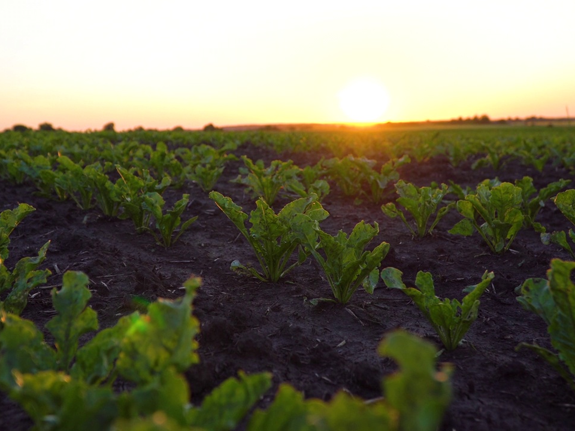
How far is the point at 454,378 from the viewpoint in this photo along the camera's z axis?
87.5 inches

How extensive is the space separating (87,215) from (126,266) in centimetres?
175

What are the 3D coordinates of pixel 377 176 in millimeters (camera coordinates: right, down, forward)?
(1031, -444, 5726)

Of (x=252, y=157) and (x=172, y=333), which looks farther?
(x=252, y=157)

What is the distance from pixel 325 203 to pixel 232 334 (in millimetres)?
3792

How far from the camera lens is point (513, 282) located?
3435 millimetres

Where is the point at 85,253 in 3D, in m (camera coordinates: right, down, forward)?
(-1.54, 0.29, 3.66)

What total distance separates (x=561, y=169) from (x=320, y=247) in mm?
9143

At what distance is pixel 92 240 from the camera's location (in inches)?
154

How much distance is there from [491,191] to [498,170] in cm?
693

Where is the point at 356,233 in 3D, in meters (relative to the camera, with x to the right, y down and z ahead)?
(0.38, 0.10, 2.77)

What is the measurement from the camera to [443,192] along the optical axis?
4.34 meters

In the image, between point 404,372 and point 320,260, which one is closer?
point 404,372

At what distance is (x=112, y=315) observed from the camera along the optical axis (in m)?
2.66

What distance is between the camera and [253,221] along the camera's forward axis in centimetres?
292

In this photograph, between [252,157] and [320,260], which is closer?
[320,260]

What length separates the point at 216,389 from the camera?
4.06 ft

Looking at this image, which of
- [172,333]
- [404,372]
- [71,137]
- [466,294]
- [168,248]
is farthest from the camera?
[71,137]

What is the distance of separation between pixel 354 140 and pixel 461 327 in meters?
14.1

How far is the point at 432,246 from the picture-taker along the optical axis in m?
4.35

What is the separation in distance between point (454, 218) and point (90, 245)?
391 centimetres

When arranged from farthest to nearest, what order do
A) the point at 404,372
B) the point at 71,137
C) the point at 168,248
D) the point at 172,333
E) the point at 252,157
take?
the point at 71,137 > the point at 252,157 > the point at 168,248 > the point at 172,333 > the point at 404,372

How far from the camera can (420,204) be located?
436 centimetres
